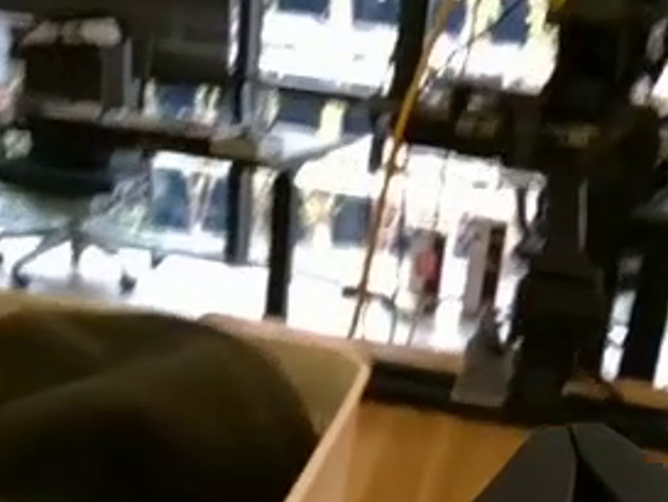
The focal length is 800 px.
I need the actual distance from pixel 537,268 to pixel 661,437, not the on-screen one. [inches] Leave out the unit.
8
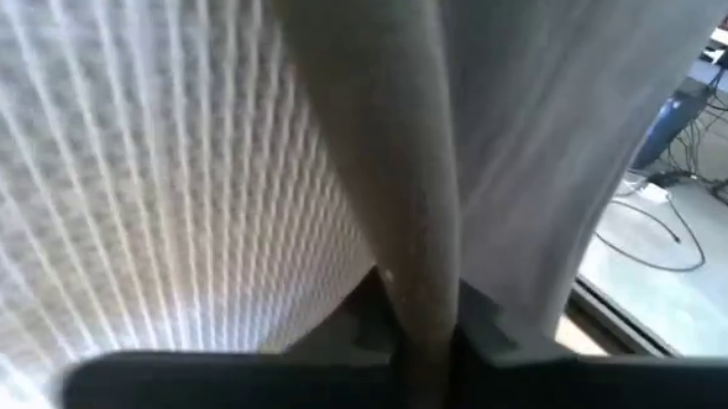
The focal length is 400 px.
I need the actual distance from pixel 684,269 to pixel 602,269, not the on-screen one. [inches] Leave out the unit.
18
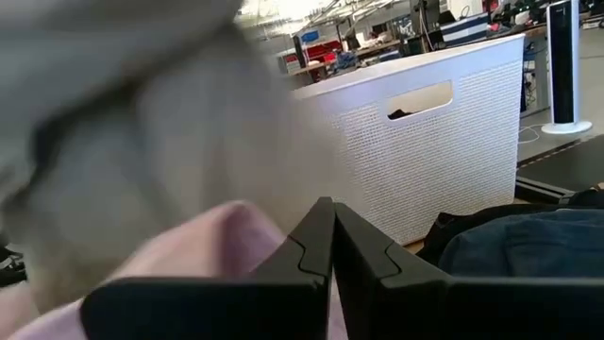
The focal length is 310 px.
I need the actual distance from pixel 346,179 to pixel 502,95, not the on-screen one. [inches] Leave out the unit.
9
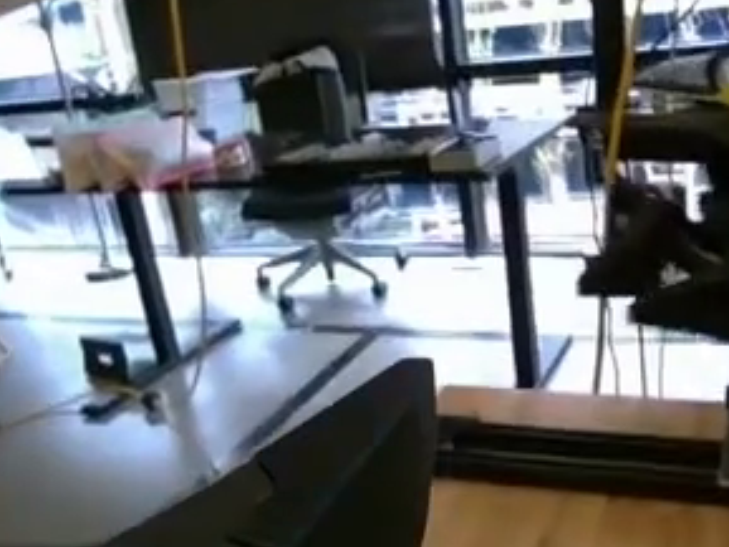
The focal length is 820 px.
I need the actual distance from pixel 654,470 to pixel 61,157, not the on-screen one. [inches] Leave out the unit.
83
